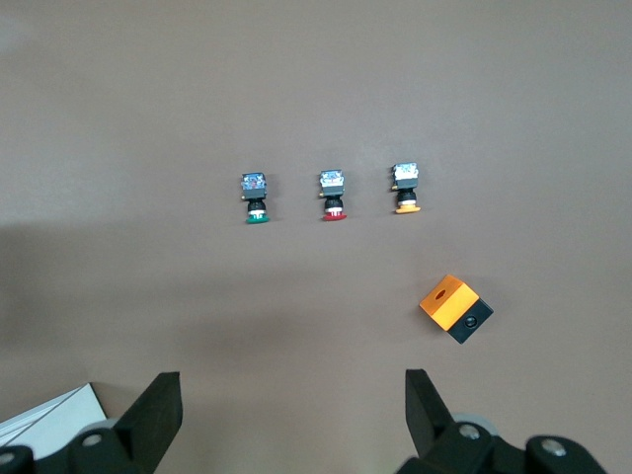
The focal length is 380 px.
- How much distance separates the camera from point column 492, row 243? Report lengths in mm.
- I'd say 635 mm.
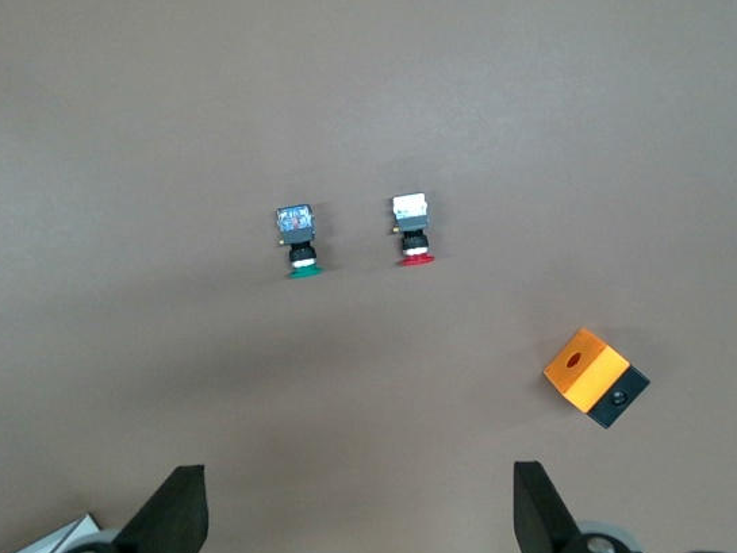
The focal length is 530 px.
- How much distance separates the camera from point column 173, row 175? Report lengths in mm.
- I'd say 590 mm.
